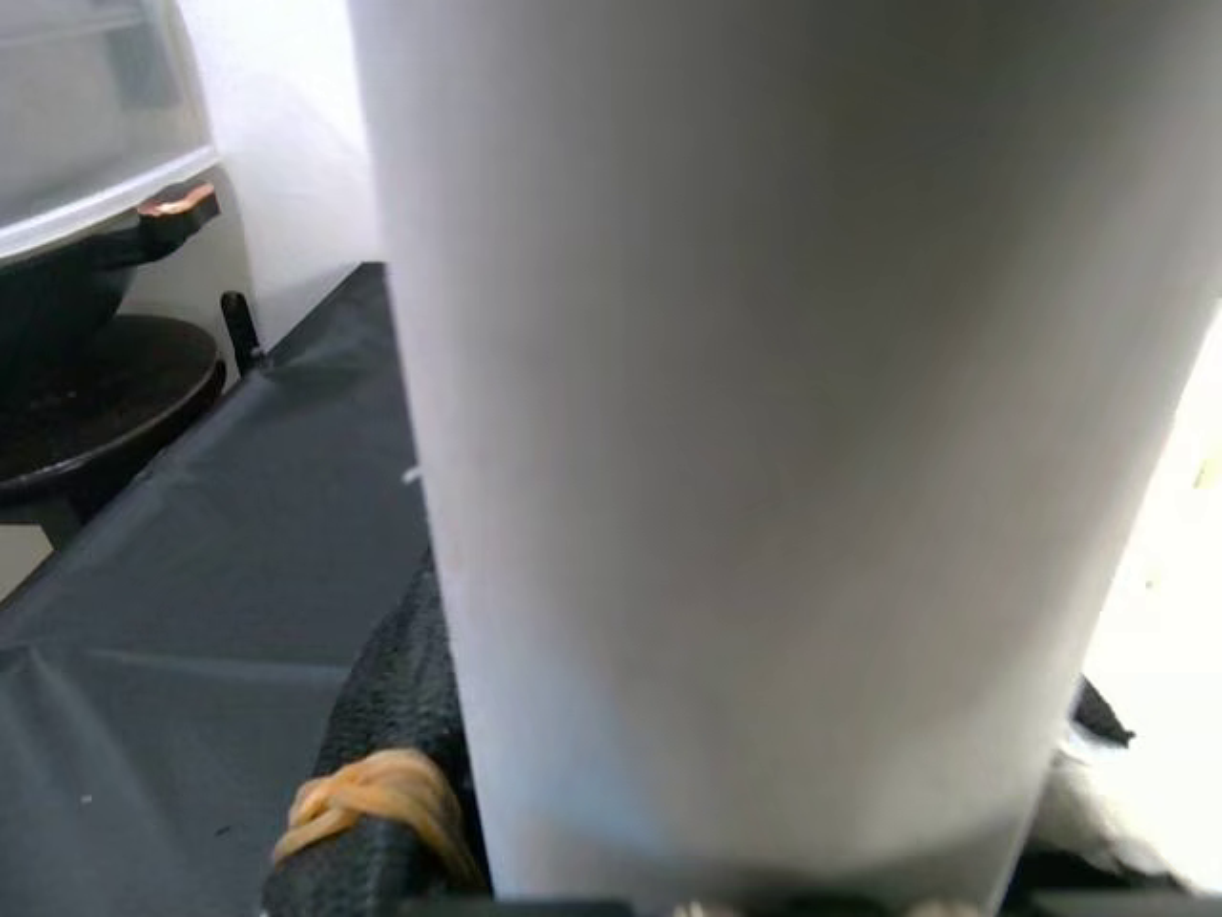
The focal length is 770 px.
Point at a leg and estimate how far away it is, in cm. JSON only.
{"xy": [766, 440], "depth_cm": 4.6}
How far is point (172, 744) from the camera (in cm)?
25.8
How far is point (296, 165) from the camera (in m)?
0.662
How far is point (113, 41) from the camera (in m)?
0.523
